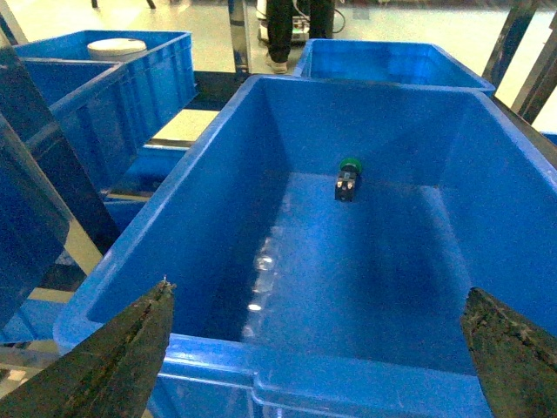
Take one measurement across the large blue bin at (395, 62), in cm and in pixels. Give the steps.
Real span ≈ 34.2 cm
Edges: (302, 54), (471, 70)
Apparent span = √((471 − 302)² + (70 − 54)²) = 170 px
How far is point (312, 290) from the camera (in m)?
0.439
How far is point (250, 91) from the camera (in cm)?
50.4
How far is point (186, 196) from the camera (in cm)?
31.5
